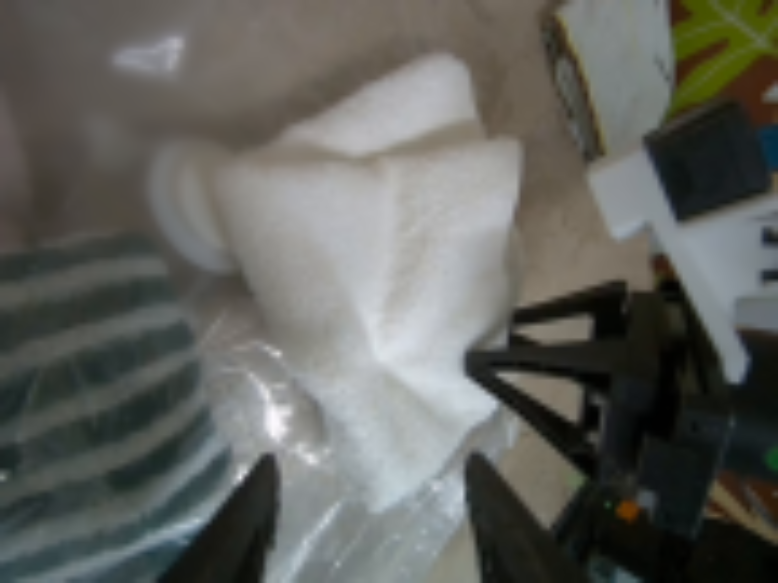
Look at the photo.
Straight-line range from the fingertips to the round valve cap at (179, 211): 11.3 cm.
